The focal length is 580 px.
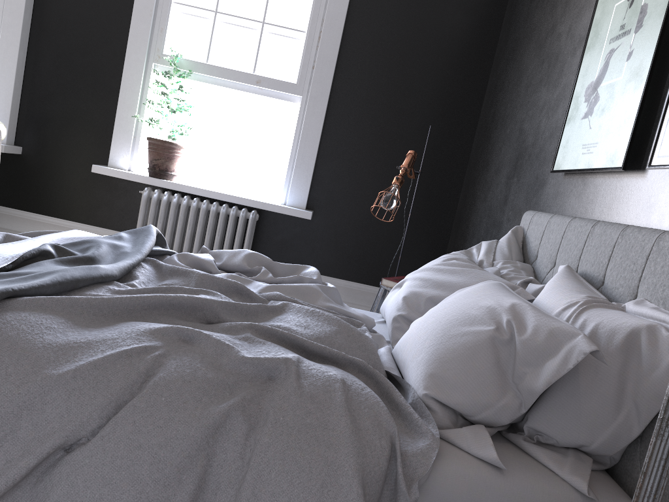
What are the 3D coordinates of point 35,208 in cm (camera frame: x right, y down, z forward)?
(-282, -51, 547)

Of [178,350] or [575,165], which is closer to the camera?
[178,350]

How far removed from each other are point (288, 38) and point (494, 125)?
198 centimetres

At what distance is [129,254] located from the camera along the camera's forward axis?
96.5 inches

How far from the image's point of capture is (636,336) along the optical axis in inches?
63.1

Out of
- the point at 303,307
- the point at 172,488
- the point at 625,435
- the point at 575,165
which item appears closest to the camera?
the point at 172,488

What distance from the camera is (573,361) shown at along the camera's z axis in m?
1.52

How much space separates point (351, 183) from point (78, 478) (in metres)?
4.34

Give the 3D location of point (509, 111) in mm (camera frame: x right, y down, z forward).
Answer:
(1327, -1147, 4397)

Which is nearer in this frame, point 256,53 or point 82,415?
point 82,415

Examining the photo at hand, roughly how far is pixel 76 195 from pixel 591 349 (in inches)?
201

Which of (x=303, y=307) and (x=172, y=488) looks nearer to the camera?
(x=172, y=488)

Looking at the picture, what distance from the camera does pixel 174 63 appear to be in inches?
195

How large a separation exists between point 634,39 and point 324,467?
7.38 ft

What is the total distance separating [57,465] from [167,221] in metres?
4.10

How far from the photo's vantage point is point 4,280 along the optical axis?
5.93ft

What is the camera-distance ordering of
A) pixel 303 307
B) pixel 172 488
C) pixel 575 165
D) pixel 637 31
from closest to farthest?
pixel 172 488, pixel 303 307, pixel 637 31, pixel 575 165

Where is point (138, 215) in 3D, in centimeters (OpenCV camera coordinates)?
(-172, -42, 510)

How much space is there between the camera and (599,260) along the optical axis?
2.13 m

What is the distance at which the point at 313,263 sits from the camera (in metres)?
5.54

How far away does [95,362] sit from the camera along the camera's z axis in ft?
4.90

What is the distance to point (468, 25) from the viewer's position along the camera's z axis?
206 inches

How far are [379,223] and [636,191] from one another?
3.27 metres
